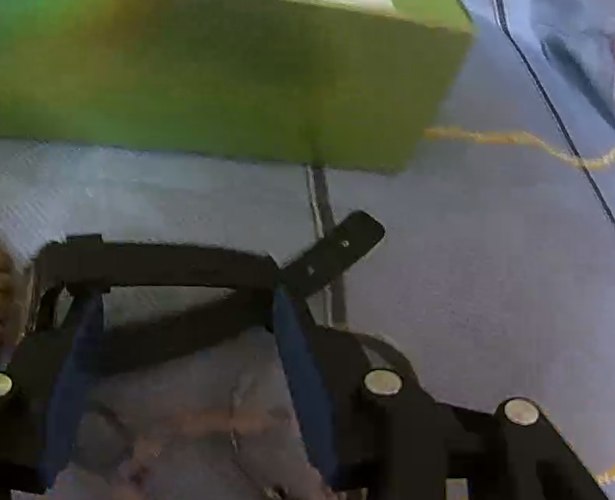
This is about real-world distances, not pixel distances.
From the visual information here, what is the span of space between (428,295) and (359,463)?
10.8 centimetres

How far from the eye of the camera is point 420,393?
0.083 meters

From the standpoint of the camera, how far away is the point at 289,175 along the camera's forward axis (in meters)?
0.185

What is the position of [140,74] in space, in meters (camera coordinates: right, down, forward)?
(-0.052, -0.055, 0.137)

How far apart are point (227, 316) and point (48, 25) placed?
103 millimetres

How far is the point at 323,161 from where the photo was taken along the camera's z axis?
0.611 ft

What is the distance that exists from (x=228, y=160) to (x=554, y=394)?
0.521ft

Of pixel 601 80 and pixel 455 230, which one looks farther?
pixel 601 80

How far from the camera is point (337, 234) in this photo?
0.152 metres

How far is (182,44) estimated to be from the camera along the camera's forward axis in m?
0.129

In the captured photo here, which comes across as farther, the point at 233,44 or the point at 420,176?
the point at 420,176

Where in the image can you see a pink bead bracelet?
[199,491]

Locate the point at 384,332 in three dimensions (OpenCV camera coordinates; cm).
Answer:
(2.7, 2.8, 16.3)

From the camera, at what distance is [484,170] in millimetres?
213

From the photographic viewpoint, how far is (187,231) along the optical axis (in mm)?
162

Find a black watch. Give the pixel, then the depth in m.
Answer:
(168,280), 0.112 m

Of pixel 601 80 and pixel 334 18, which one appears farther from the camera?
pixel 601 80

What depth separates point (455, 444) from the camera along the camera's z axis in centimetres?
7.9

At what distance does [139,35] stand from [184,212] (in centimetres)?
6.4
